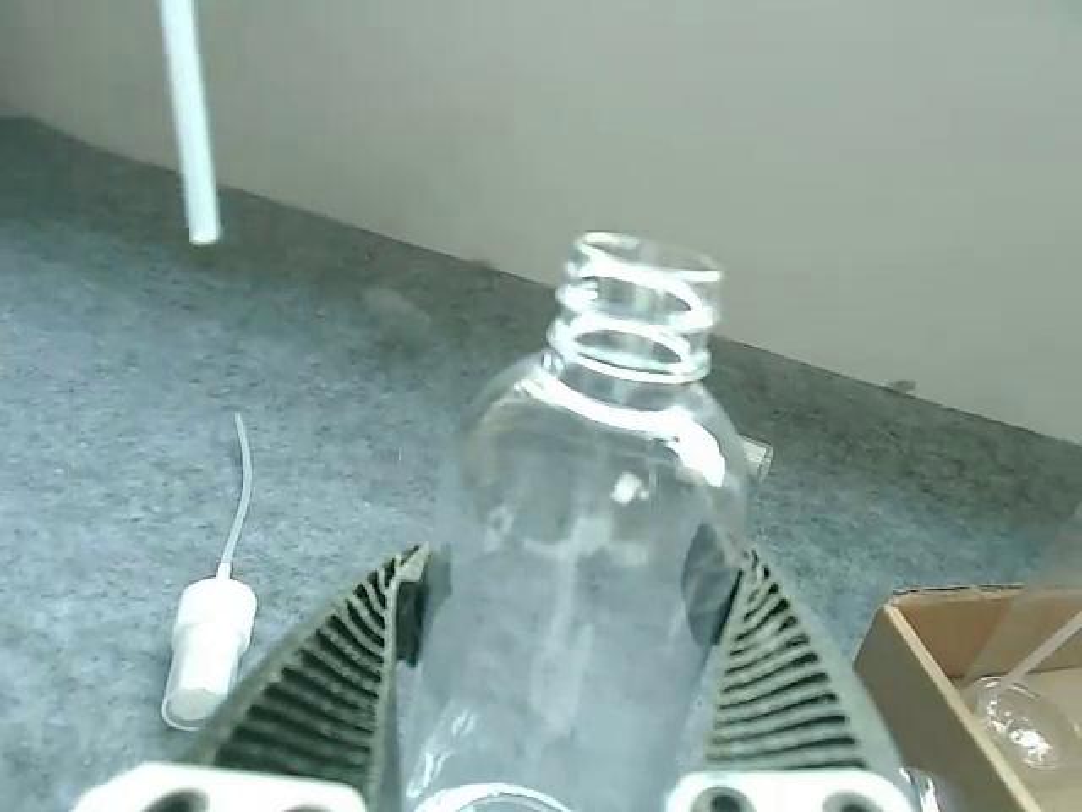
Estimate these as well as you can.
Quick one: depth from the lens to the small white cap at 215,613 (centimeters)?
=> 23.0 cm
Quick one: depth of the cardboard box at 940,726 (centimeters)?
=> 21.3 cm
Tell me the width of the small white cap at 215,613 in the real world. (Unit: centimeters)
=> 1.9 cm
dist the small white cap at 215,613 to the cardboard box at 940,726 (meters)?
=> 0.212 m
